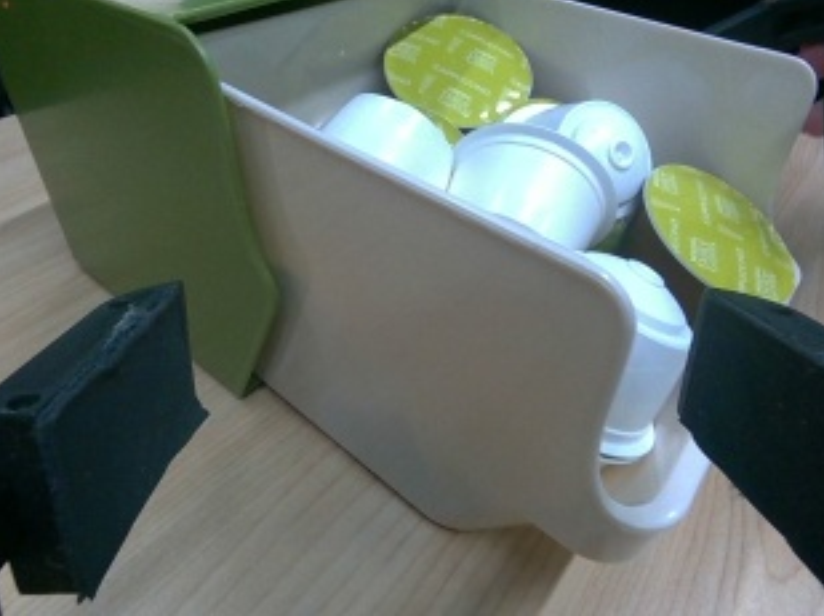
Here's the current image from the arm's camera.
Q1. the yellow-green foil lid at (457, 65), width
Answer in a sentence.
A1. It's about 5.1 cm across.

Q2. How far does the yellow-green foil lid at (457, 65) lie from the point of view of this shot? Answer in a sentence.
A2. That's 20.3 cm.

